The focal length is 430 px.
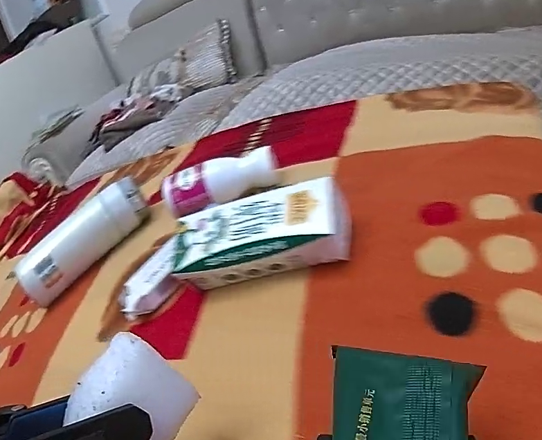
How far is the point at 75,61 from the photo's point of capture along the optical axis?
2229mm

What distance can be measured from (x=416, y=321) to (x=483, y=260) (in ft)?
0.215

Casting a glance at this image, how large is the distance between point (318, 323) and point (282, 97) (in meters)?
1.130

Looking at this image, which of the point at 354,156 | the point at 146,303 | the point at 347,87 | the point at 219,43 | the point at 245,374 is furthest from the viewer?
the point at 219,43

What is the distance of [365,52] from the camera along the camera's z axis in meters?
1.391

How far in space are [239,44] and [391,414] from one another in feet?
6.650

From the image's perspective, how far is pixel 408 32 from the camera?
1510mm

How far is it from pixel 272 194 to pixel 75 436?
0.767 feet

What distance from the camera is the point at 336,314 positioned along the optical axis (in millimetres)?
264

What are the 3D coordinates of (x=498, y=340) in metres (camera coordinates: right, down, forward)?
(0.121, 0.061, 0.198)

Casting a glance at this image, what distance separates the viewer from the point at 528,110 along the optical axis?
1.383ft

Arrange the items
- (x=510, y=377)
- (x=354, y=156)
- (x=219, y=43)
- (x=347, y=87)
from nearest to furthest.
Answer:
(x=510, y=377) < (x=354, y=156) < (x=347, y=87) < (x=219, y=43)

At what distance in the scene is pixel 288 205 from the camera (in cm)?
30.7

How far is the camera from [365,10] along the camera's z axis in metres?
1.552

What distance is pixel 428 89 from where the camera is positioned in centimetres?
56.0

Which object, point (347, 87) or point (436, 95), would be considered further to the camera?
point (347, 87)

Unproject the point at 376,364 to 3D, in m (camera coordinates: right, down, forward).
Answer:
(0.027, 0.038, 0.105)

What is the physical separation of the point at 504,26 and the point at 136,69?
6.009 ft

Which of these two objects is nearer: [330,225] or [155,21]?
[330,225]

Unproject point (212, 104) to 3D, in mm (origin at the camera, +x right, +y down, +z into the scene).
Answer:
(-248, -469, 1672)

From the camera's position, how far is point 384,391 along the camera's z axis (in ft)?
0.321

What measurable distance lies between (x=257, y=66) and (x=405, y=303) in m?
1.862

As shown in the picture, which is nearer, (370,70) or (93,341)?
(93,341)
